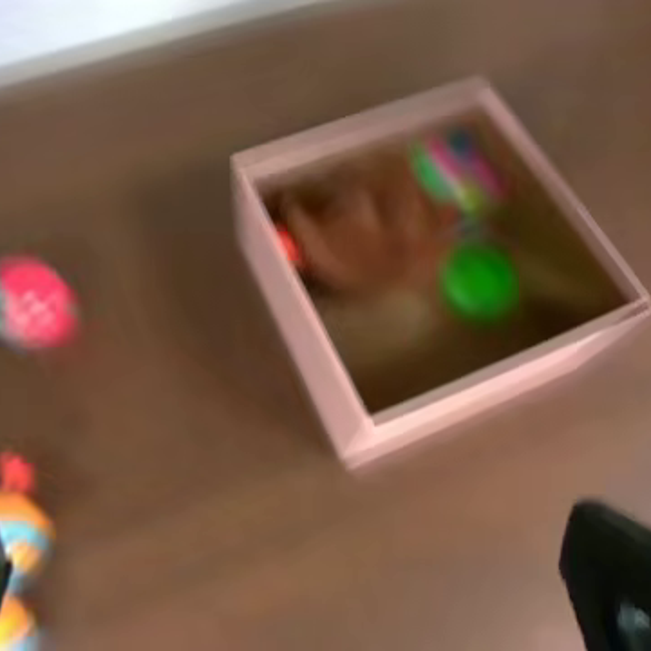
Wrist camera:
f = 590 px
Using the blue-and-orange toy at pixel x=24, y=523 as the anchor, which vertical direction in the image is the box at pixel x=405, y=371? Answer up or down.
Up
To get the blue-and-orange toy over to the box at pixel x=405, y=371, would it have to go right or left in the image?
Right
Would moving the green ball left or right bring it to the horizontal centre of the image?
Left
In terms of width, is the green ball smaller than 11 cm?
Yes
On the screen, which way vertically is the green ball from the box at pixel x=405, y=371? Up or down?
Up
